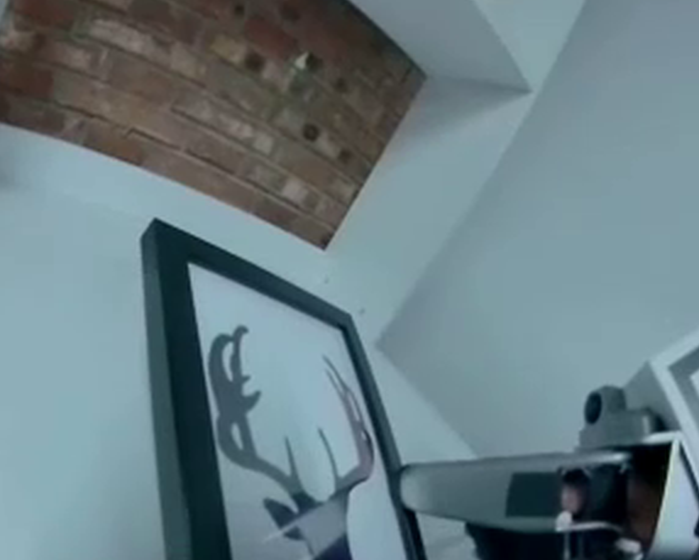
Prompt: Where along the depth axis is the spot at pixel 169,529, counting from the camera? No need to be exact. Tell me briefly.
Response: Maybe 81 mm.

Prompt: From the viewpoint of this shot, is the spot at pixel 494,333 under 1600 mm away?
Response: yes

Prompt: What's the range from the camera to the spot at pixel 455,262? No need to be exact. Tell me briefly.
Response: 679 mm, roughly.

